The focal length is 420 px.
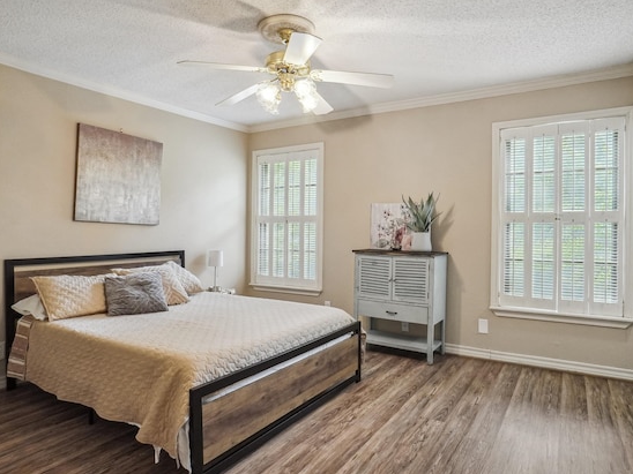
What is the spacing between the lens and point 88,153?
3747 millimetres

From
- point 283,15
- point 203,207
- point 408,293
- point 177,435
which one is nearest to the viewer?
point 177,435

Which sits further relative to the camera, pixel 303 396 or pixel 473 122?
pixel 473 122

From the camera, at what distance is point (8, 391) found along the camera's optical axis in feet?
10.6

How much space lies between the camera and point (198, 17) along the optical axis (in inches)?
104

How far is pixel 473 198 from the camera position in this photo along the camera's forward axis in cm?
399

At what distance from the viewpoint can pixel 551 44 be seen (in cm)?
292

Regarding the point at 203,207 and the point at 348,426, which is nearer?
the point at 348,426

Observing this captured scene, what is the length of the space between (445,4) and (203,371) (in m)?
2.43

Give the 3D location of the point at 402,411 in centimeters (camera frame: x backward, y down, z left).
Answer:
(-285, 118, -59)

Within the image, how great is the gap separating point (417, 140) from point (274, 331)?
2610mm

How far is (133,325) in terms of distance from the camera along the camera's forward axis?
9.31ft

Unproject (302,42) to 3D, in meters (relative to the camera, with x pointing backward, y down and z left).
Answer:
(-2.30, -1.07, 0.08)

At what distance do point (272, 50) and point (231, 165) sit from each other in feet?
7.68

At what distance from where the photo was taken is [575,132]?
3537 mm

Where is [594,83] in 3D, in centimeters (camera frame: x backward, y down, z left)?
(-346, -128, -232)

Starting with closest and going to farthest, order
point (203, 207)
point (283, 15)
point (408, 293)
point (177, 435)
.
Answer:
1. point (177, 435)
2. point (283, 15)
3. point (408, 293)
4. point (203, 207)

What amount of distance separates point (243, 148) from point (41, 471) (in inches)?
160

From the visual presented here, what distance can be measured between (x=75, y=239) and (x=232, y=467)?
2.55m

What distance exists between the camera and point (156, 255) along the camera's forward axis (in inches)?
171

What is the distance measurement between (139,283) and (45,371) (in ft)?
2.81

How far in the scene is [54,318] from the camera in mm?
2994

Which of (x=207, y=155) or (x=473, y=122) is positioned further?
(x=207, y=155)
